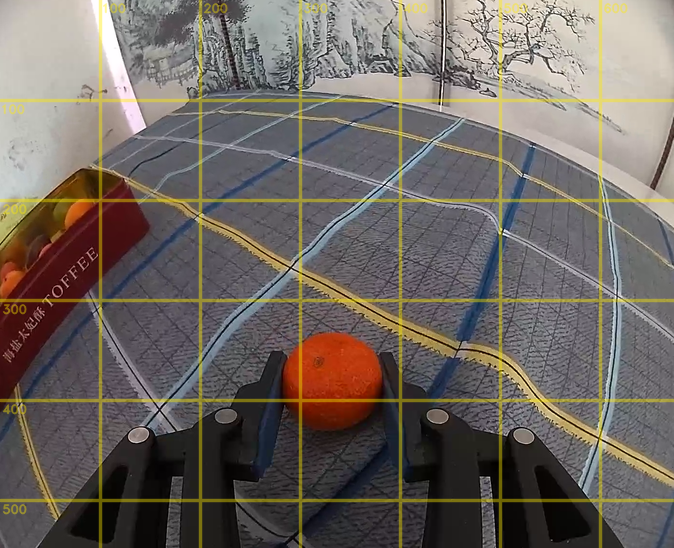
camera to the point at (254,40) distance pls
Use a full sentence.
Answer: The point at (254,40) sits 0.509m from the camera.
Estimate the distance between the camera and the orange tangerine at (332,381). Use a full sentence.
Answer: The orange tangerine at (332,381) sits 0.096m from the camera.
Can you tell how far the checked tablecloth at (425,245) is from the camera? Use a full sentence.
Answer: The checked tablecloth at (425,245) has a depth from the camera of 0.176m.
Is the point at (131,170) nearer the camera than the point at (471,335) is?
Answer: nope
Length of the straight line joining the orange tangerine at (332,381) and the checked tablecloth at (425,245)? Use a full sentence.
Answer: distance from the orange tangerine at (332,381) to the checked tablecloth at (425,245) is roughly 0.111m
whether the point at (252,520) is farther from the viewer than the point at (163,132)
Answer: nope
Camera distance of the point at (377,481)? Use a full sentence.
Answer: Relative to the camera, the point at (377,481) sits at a depth of 0.094m.
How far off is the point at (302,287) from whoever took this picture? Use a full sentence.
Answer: The range from the camera to the point at (302,287) is 0.162m.
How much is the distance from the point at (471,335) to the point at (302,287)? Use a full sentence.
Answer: Taking depth into account, the point at (471,335) and the point at (302,287) are 0.093m apart.
